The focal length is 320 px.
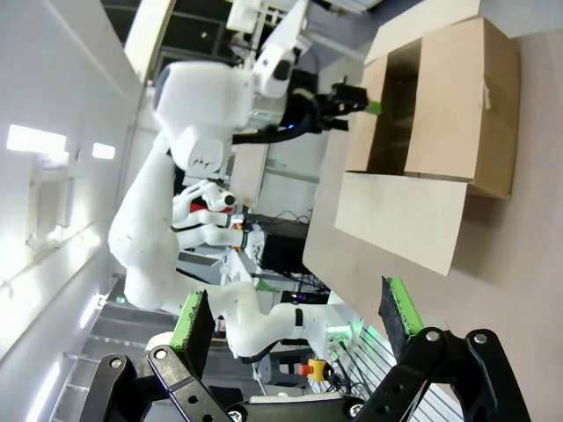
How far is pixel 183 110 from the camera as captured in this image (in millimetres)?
406

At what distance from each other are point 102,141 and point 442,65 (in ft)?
14.584

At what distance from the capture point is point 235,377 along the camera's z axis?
12.209 ft

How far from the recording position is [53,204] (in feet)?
8.491

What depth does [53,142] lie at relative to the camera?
2355mm

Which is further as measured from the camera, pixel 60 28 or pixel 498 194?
pixel 60 28

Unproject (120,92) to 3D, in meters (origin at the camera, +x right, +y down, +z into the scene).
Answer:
(-2.392, -1.858, 4.064)

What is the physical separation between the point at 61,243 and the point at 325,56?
12.035 ft

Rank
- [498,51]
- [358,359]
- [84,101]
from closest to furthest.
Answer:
[498,51] < [358,359] < [84,101]

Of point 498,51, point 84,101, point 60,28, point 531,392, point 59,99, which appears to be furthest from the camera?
point 84,101

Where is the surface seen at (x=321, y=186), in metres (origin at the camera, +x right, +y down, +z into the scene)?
(0.128, -0.102, 1.029)

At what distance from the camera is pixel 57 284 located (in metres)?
2.848

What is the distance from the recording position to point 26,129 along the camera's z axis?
6.015 ft

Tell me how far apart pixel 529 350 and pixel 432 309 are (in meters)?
0.208

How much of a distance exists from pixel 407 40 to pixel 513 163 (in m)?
0.291

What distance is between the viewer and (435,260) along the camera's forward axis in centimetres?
38.9

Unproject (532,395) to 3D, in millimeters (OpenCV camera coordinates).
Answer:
(323, 228, 272)

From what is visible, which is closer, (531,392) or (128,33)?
(531,392)

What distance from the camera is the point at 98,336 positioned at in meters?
3.839

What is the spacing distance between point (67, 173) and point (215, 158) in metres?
3.220

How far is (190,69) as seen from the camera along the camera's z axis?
0.387m

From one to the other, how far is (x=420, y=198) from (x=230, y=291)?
24.57 inches
